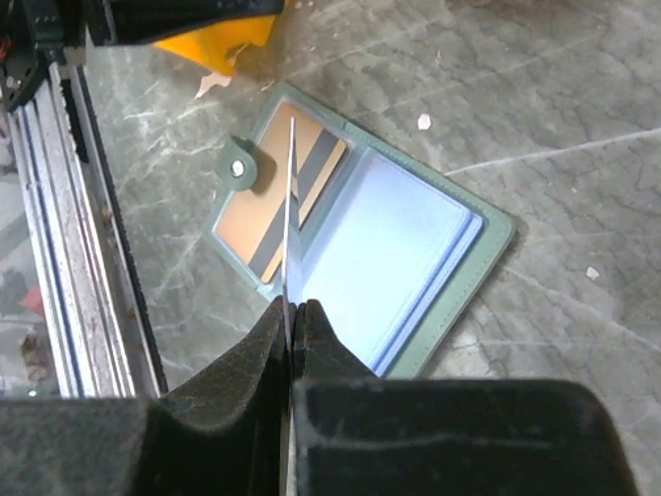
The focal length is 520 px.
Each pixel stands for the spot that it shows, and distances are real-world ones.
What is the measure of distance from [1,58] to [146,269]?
0.311 metres

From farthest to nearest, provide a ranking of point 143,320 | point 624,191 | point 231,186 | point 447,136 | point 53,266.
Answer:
point 53,266, point 143,320, point 231,186, point 447,136, point 624,191

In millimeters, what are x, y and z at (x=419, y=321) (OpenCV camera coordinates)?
(39, 32, 227)

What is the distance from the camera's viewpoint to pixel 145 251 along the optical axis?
355mm

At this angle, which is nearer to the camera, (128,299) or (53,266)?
(128,299)

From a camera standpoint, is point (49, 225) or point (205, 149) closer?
point (205, 149)

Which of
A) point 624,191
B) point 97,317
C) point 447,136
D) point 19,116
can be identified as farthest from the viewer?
point 19,116

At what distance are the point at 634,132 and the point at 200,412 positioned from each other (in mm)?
189

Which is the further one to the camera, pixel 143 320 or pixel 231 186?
pixel 143 320

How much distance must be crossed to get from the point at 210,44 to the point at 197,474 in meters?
0.287

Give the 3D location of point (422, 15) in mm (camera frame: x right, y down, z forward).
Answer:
(44, -111, 245)

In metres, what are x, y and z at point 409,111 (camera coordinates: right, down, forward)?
(0.037, -0.065, 0.245)

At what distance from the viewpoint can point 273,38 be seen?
300 millimetres

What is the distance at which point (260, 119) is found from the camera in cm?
29.4

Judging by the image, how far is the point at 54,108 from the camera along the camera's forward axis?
0.447 meters

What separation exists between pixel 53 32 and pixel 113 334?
23.6 cm

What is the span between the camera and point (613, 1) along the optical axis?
0.652 feet

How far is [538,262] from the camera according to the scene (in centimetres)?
20.7

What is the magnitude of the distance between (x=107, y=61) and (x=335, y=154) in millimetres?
252

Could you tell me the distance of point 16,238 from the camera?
49.5 centimetres

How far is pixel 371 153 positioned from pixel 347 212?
0.100ft

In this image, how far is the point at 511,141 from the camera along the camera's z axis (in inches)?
8.54

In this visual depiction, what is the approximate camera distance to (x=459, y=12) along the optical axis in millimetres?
235
